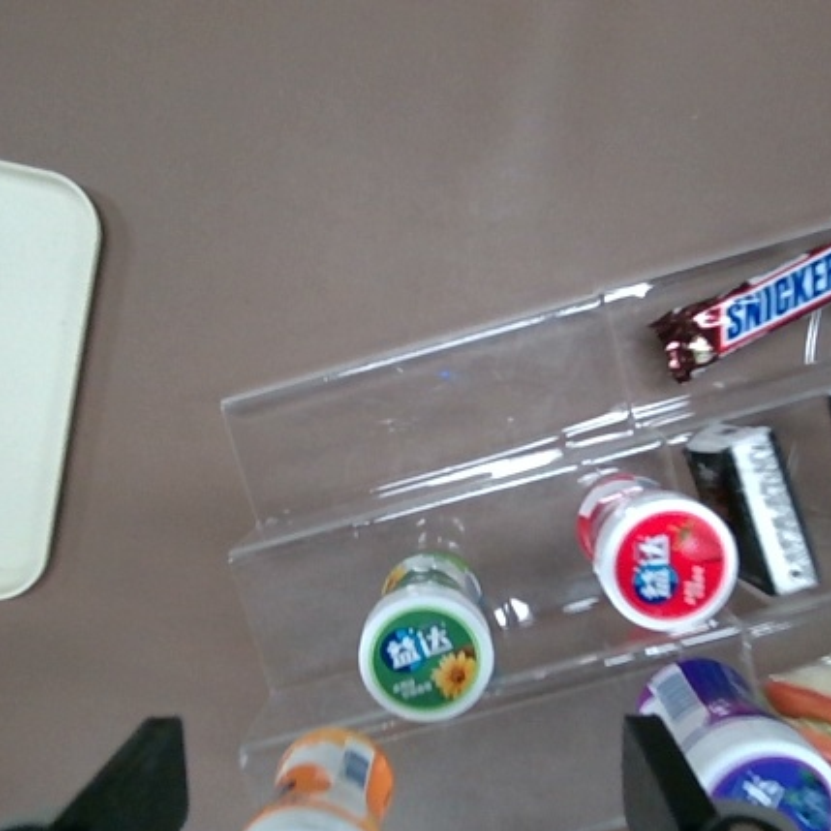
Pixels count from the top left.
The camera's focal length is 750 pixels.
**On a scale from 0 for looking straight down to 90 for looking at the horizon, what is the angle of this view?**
4°

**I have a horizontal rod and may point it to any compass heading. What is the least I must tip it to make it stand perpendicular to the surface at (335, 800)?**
6°

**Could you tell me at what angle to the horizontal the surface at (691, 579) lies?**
2°

